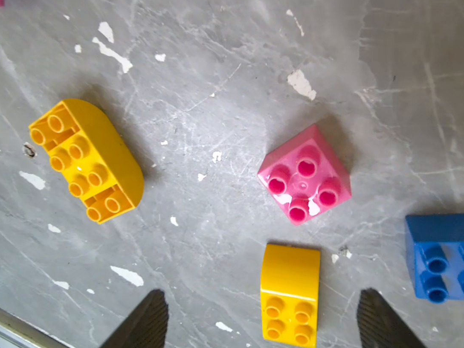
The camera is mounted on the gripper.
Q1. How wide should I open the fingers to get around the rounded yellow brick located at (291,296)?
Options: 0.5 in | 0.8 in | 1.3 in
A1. 1.3 in

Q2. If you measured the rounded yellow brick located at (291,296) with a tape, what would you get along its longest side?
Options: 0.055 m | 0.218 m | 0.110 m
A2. 0.055 m

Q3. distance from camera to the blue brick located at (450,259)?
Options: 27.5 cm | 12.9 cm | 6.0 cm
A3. 12.9 cm

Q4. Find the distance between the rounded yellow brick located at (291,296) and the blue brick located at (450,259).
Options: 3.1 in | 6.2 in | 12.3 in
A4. 3.1 in

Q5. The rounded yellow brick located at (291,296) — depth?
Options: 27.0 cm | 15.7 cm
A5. 15.7 cm

